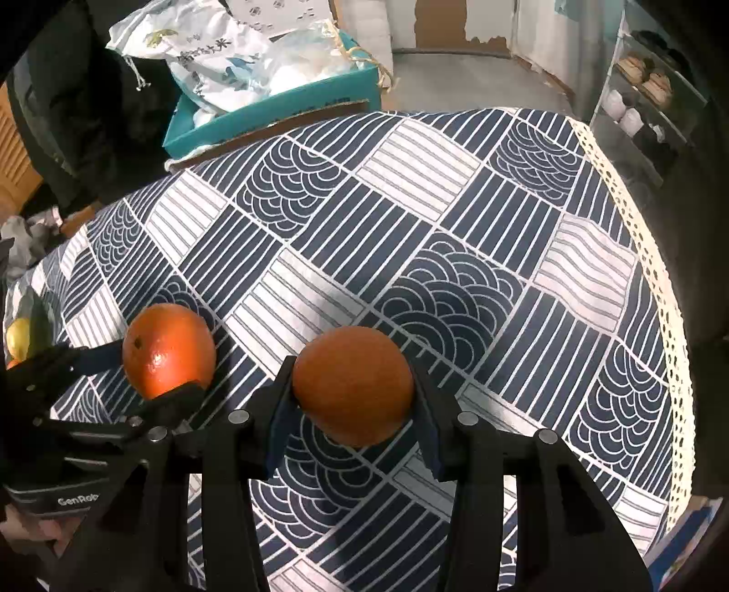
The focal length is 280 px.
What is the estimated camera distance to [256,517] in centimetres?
12.2

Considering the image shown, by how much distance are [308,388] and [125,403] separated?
196mm

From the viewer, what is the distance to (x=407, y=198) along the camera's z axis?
0.190 meters

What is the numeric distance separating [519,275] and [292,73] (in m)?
0.425

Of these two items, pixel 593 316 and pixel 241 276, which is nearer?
pixel 593 316

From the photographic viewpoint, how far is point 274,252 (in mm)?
192

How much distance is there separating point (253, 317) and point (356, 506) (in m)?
0.136

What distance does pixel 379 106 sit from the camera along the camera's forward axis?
36.9 centimetres

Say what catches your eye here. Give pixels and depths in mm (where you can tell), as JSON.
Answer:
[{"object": "yellow fruit", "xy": [18, 344]}, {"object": "patterned tabletop", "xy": [455, 191], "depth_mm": 186}]

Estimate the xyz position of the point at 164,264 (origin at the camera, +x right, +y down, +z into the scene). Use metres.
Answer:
(-0.165, -0.027, 0.206)

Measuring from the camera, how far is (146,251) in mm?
213

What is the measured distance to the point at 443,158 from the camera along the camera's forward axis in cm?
19.1

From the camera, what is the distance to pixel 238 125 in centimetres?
33.2

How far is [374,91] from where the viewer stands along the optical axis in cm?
33.9

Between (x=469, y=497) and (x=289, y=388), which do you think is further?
(x=289, y=388)

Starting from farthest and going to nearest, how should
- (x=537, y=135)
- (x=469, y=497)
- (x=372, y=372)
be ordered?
1. (x=537, y=135)
2. (x=372, y=372)
3. (x=469, y=497)

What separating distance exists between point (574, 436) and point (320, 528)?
0.157 m

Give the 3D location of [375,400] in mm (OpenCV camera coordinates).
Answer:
(7, 34, 85)
